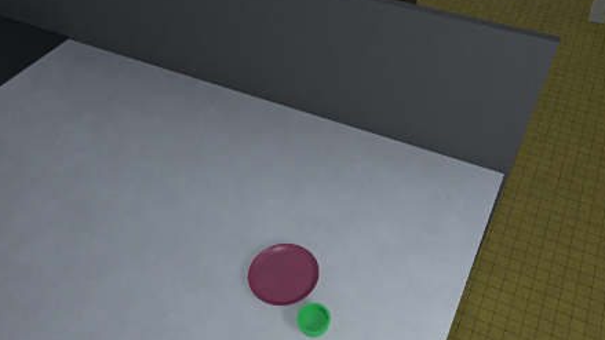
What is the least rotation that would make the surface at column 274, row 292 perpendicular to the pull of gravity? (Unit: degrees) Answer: 1°
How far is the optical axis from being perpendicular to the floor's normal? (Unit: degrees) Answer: 47°
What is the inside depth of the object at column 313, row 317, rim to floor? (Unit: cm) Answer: 1.8 centimeters
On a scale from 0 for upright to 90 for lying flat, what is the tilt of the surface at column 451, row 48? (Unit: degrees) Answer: 0°
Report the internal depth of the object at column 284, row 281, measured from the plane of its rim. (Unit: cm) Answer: 0.8 centimeters
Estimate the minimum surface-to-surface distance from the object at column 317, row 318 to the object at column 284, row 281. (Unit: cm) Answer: 1.7 centimeters
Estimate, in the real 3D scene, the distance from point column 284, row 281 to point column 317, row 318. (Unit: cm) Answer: 10.2 centimeters
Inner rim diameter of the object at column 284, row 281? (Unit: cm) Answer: 13.5 centimeters
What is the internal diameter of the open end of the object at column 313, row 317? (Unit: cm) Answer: 5.1 centimeters
